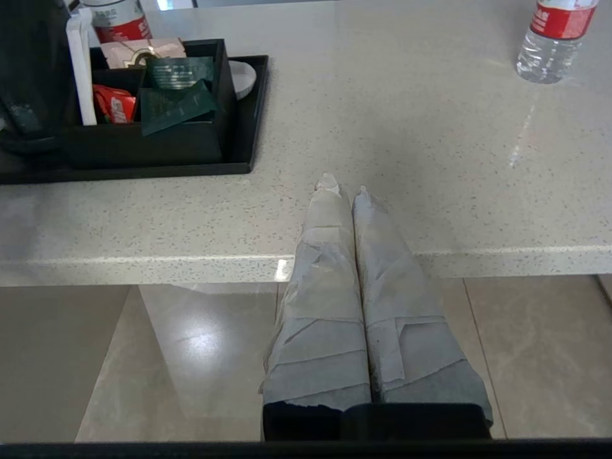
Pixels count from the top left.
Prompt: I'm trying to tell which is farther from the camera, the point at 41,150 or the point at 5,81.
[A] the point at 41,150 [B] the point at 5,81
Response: [A] the point at 41,150

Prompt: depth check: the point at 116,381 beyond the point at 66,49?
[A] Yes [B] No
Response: [A] Yes

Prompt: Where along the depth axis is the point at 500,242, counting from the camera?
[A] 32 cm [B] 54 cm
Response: [A] 32 cm

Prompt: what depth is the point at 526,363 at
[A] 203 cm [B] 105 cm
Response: [B] 105 cm

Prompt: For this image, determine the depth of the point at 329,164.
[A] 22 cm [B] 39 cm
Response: [B] 39 cm

